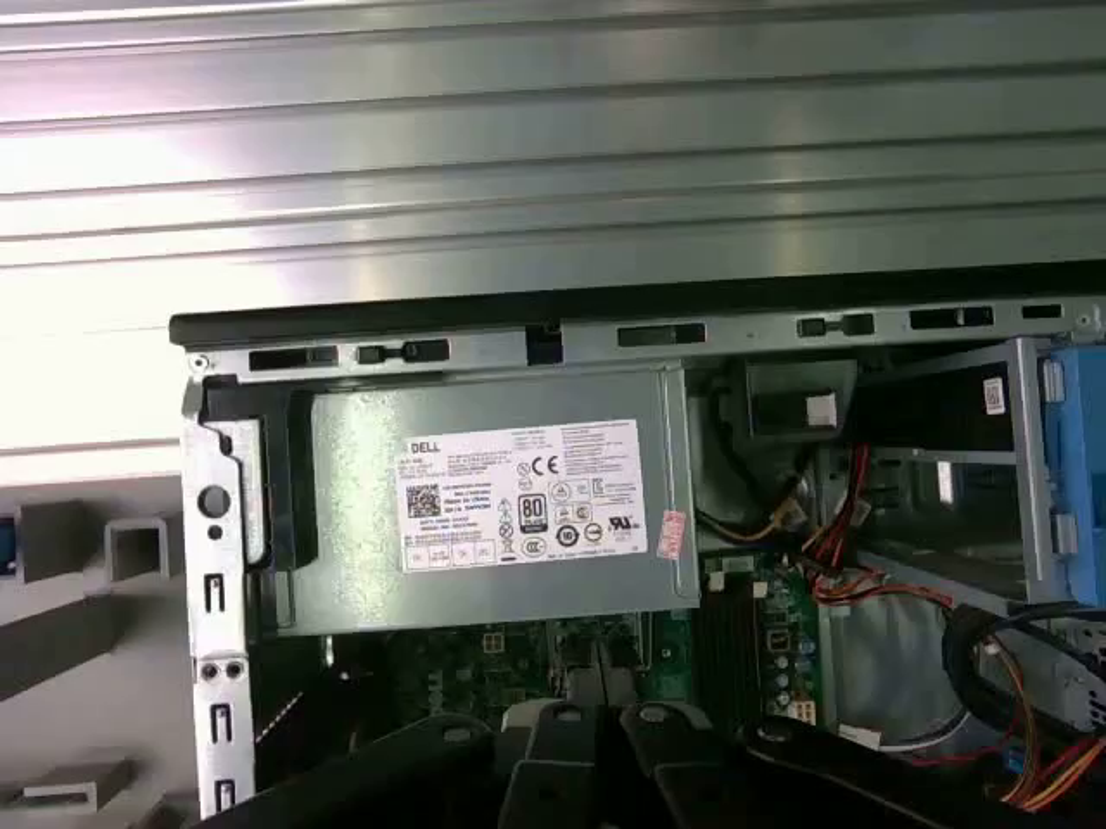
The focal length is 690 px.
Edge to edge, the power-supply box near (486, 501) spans 3.0 in.
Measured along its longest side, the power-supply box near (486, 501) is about 4.6 in.
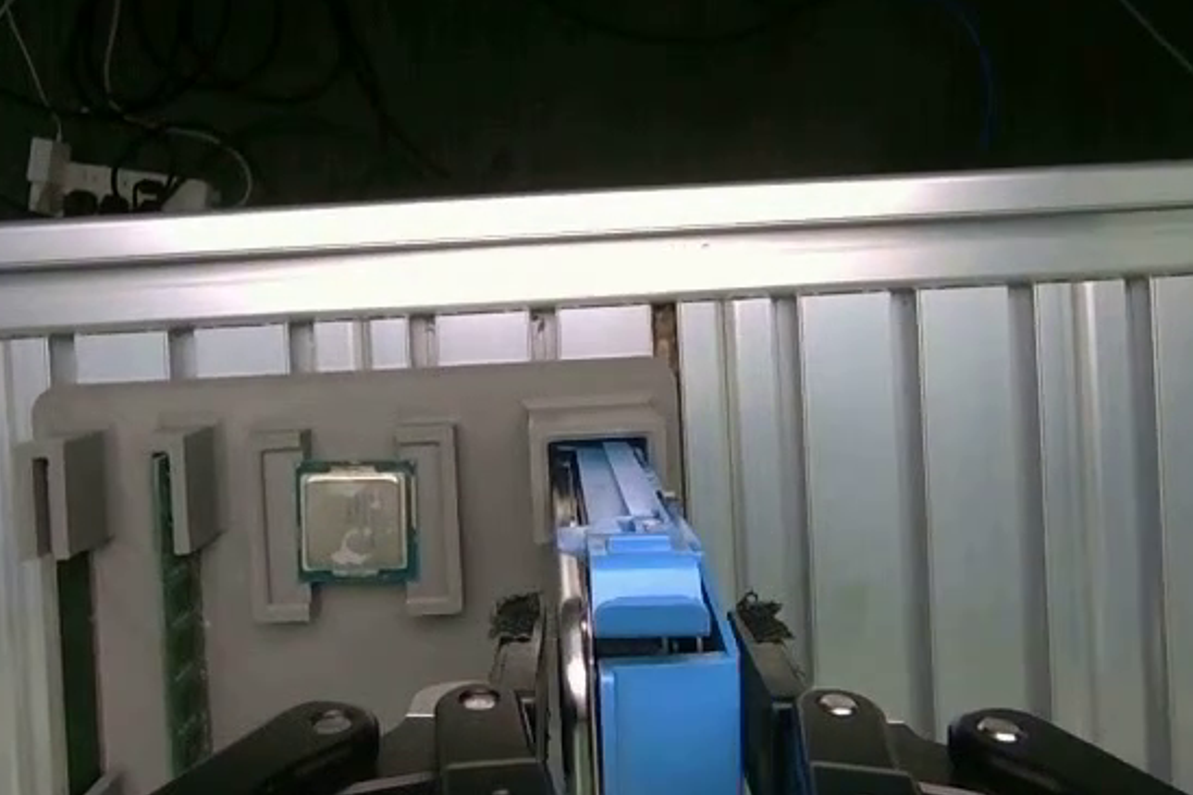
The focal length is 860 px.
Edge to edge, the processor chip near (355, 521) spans 1.4 in.
